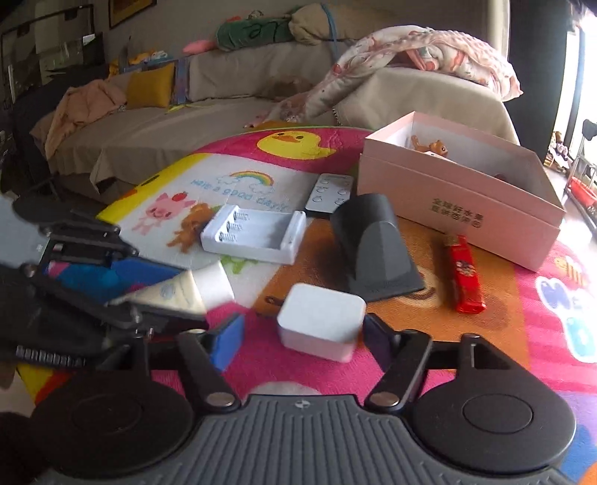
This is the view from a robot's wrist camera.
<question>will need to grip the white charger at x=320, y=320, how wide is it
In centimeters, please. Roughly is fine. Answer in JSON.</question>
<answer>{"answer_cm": 4}</answer>
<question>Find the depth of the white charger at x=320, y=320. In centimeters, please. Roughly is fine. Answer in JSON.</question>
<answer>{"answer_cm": 13}</answer>
